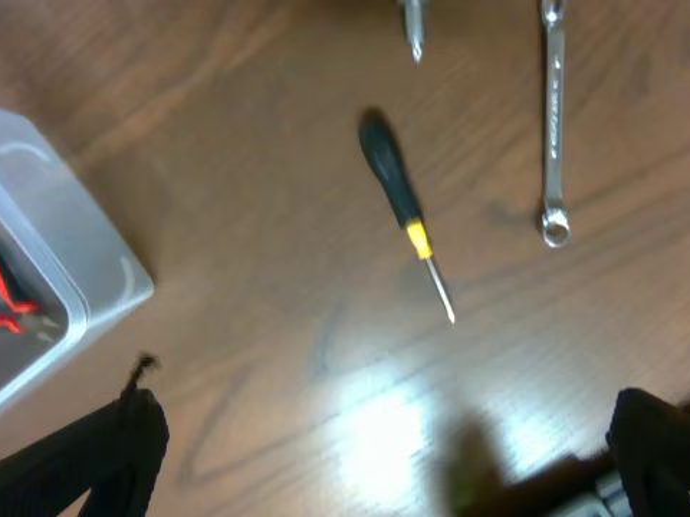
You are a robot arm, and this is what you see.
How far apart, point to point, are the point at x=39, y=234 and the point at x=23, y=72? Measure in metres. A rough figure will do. Somewhere around 0.16 metres.
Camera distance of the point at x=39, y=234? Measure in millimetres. The point at x=39, y=234 sits about 272 millimetres away.
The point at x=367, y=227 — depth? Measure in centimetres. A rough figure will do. It's roughly 33 centimetres from the lens.
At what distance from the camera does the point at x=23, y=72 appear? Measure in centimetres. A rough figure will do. Estimated at 36 centimetres.
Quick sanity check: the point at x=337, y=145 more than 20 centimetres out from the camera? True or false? True.
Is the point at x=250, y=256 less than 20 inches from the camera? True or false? True.
